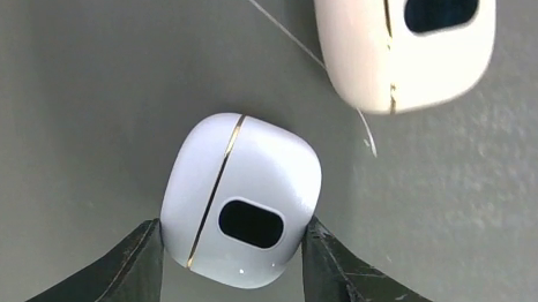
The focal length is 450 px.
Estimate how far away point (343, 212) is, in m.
0.16
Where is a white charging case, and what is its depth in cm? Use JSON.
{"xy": [243, 190], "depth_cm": 13.0}
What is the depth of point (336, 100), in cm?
14.3
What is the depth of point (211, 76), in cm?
14.2
